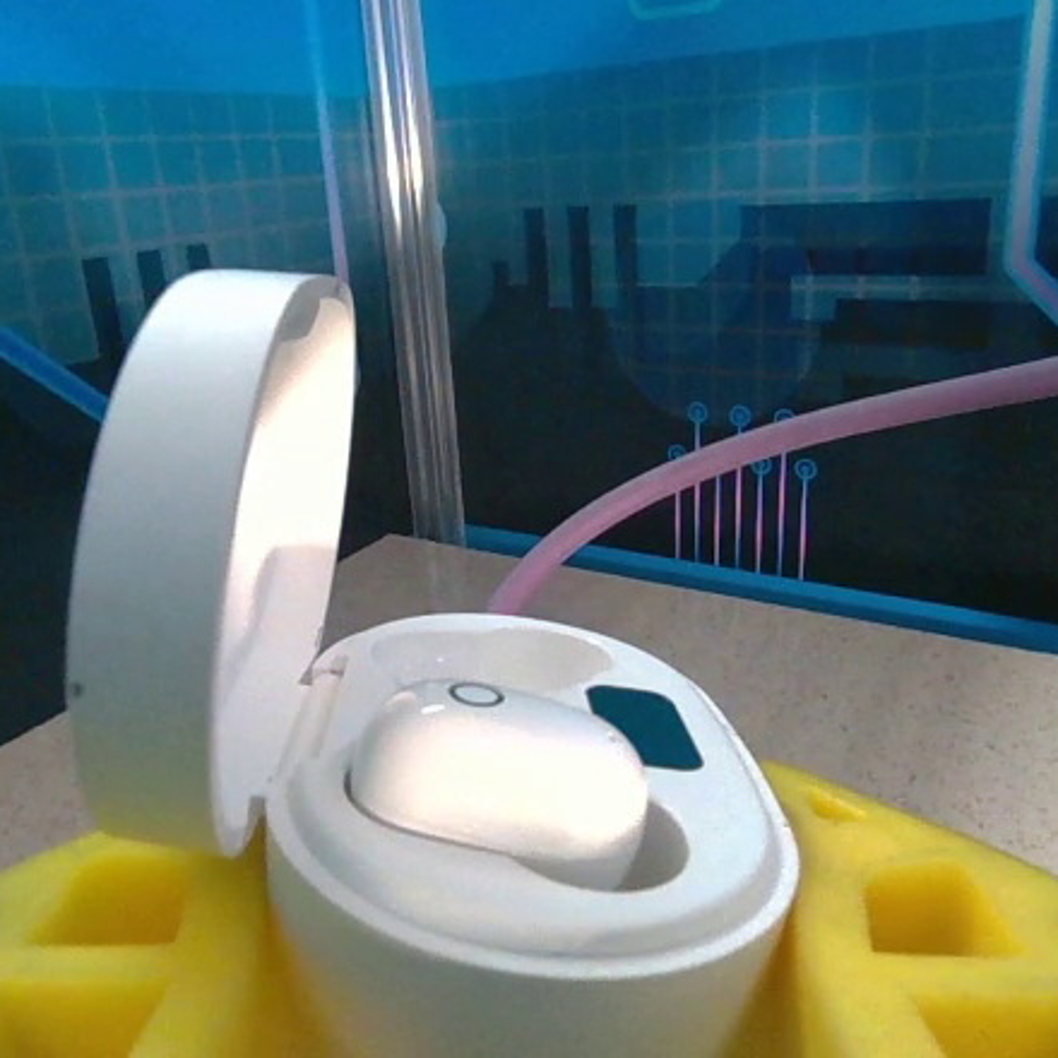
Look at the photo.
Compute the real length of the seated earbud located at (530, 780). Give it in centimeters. approximately 2.1cm
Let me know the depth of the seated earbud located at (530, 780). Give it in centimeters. approximately 6.3cm
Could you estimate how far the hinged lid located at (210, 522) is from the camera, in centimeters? approximately 5.3cm
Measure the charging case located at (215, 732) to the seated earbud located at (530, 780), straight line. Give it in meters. approximately 0.021m
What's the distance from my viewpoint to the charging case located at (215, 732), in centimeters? approximately 5.6cm
